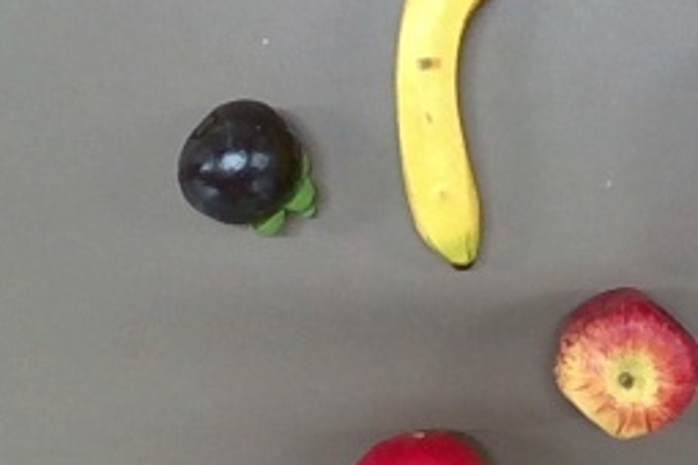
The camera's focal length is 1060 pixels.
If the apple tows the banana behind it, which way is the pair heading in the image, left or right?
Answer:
right
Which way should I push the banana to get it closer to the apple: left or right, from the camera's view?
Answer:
right
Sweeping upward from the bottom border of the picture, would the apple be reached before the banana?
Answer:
yes
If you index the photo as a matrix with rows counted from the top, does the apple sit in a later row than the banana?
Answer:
yes
